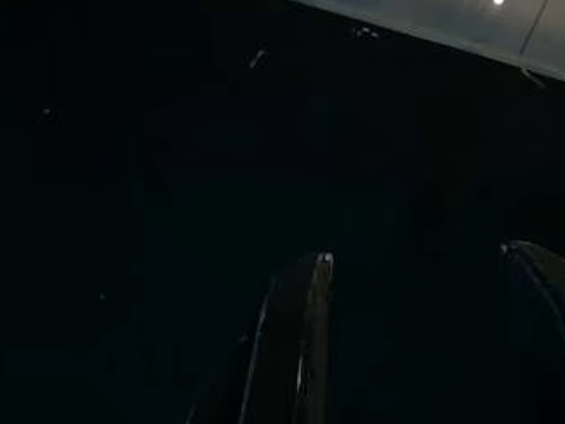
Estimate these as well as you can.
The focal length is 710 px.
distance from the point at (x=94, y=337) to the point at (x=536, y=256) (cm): 83.4
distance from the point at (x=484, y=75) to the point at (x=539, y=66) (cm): 9.7
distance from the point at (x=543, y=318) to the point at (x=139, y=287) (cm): 85.1
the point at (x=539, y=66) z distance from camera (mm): 1101
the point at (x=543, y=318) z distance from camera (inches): 3.4
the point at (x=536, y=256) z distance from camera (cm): 9.5
